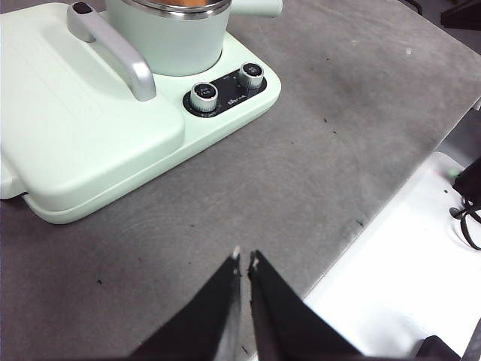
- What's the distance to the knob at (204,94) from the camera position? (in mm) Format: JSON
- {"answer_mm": 415}
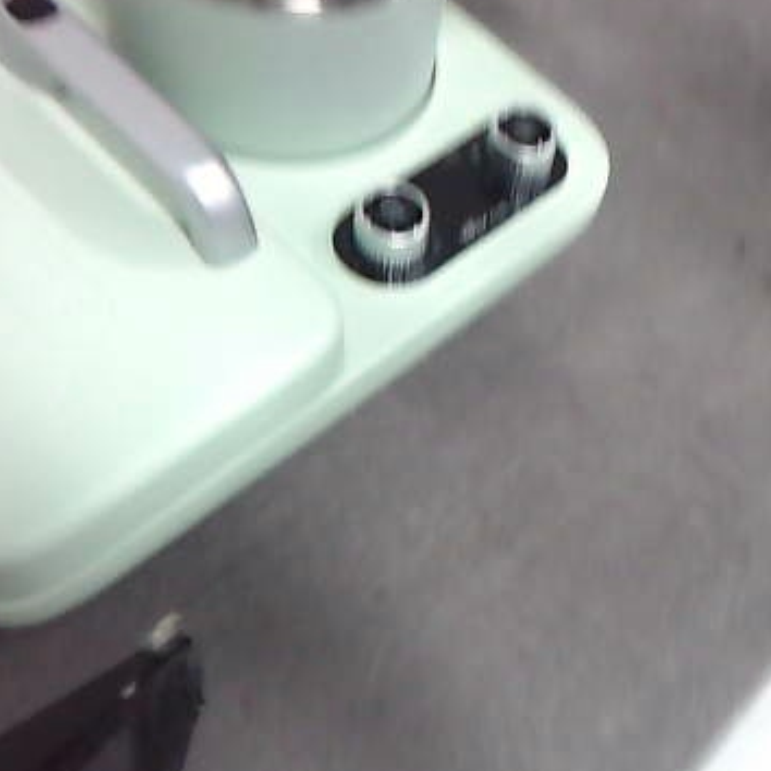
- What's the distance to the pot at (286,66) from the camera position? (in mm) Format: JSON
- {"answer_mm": 402}
